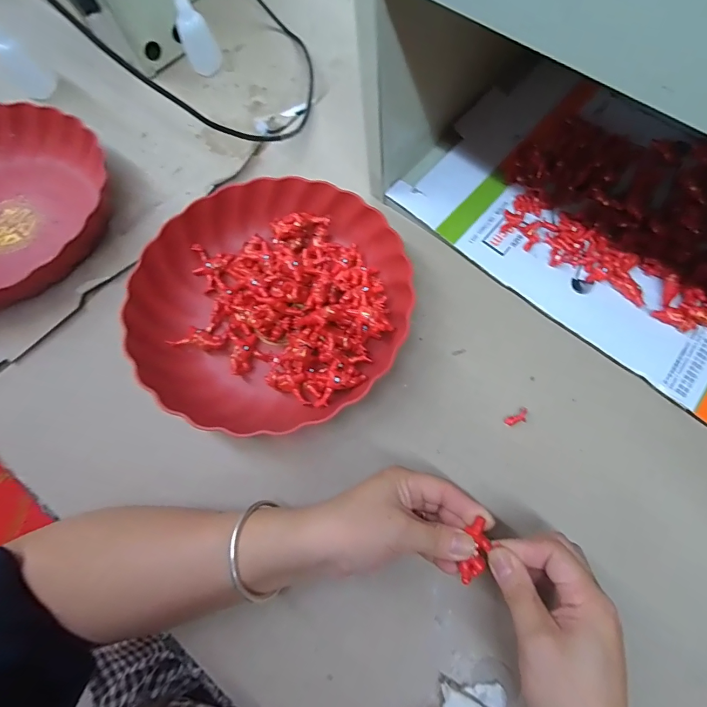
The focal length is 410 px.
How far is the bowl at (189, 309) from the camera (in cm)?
37.6
